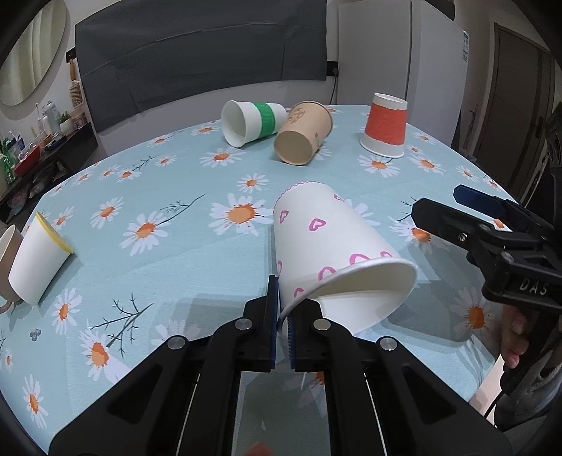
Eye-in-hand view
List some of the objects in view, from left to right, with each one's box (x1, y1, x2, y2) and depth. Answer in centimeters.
- white green striped cup: [221, 100, 288, 148], 31.0 cm
- brown paper cup: [274, 101, 333, 165], 24.5 cm
- red white paper cup: [274, 182, 417, 333], 9.0 cm
- red white paper cup: [360, 93, 407, 158], 27.6 cm

